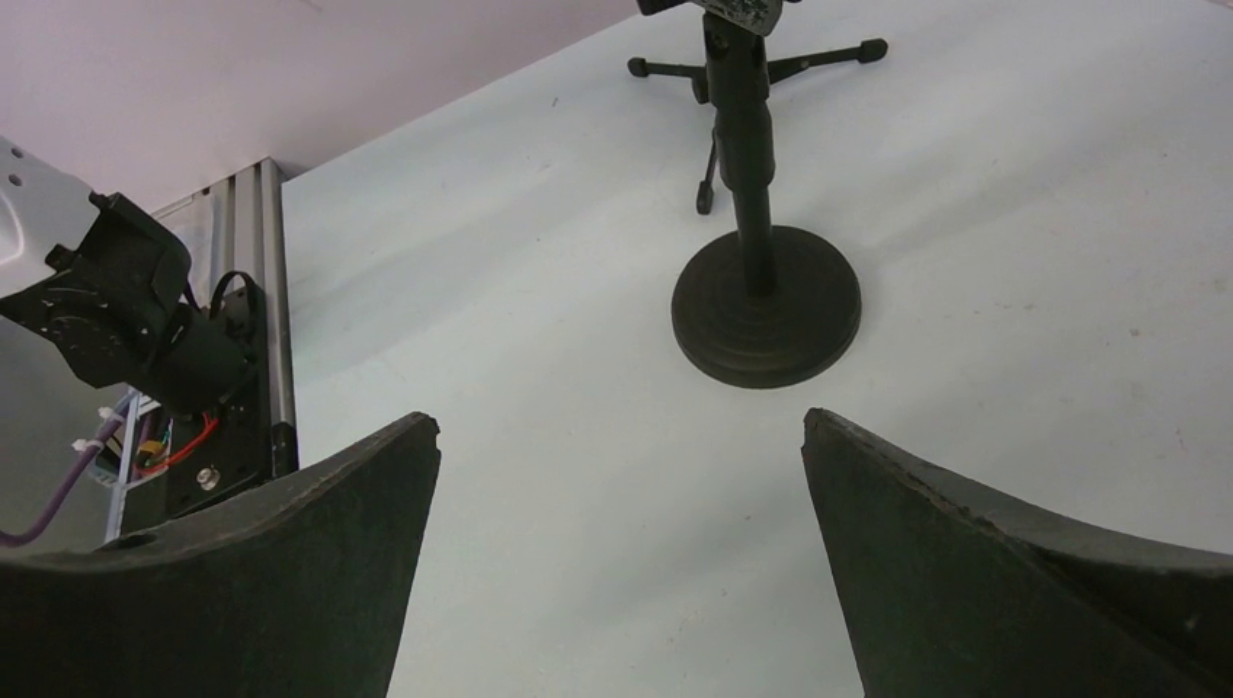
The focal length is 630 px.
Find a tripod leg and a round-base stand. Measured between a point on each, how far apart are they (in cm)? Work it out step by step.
Tripod leg: at (871, 51), depth ≈ 49.0 cm
Round-base stand: at (759, 341), depth ≈ 35.4 cm
Difference across the image ≈ 26.0 cm
Depth difference = 49.0 - 35.4 = 13.6 cm
Distance = √(difference across the image² + depth difference²) = √(26.0² + 13.6²) = 29.3 cm
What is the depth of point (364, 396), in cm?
42.6
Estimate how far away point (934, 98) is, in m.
0.453
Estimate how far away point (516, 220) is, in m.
0.492
